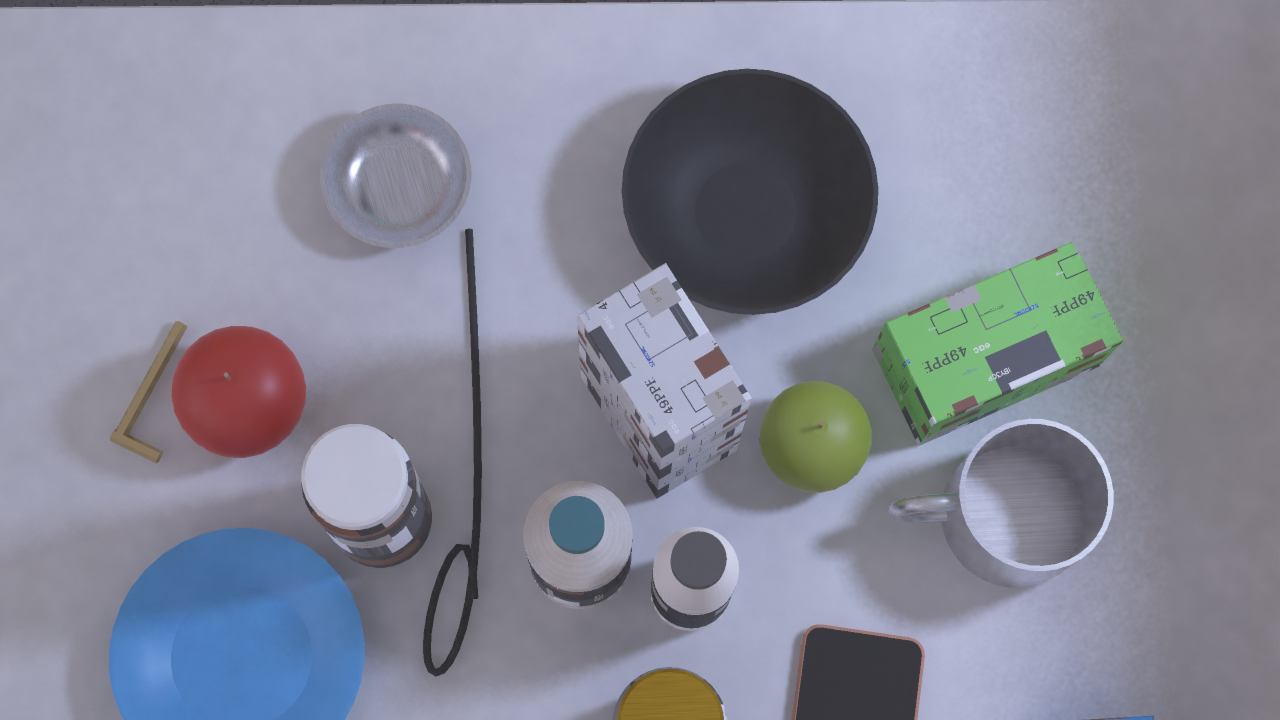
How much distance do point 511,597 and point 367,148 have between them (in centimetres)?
29.3

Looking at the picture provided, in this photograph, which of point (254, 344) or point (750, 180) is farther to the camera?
point (750, 180)

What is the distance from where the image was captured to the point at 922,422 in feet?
4.343

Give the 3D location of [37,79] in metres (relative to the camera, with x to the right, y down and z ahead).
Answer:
(-0.378, -0.176, 1.409)

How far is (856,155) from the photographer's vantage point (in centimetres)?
136.5

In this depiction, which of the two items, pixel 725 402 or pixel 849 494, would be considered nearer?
pixel 725 402

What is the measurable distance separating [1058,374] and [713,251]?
22.3cm

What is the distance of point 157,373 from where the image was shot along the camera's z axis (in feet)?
4.466

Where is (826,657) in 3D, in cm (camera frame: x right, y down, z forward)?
(11.0, 17.5, 132.6)

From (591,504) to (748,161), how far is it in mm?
288

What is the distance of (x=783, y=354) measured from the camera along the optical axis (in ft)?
4.511

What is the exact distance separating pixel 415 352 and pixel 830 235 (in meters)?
0.264

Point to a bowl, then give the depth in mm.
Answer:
[750, 191], 1394 mm

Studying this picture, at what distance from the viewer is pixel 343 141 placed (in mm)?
1382

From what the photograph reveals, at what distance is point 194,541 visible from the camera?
132.4 cm

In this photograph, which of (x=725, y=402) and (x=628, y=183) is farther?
(x=628, y=183)

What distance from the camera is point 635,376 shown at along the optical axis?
1.212 meters

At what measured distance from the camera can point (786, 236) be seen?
4.553 ft
